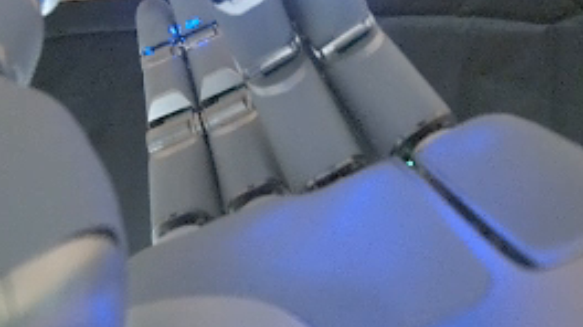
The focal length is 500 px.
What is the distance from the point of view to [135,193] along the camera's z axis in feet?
2.347

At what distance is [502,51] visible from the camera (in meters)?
0.584

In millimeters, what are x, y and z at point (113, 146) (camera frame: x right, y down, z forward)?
(-268, -25, 720)

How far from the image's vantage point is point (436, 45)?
23.66 inches

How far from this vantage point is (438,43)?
60.0 centimetres

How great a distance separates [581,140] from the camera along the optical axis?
0.571m

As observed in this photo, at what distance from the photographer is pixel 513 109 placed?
58.5 centimetres

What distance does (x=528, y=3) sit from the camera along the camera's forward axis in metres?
0.573

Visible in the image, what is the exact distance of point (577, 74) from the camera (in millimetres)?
568

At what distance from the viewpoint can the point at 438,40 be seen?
0.600m
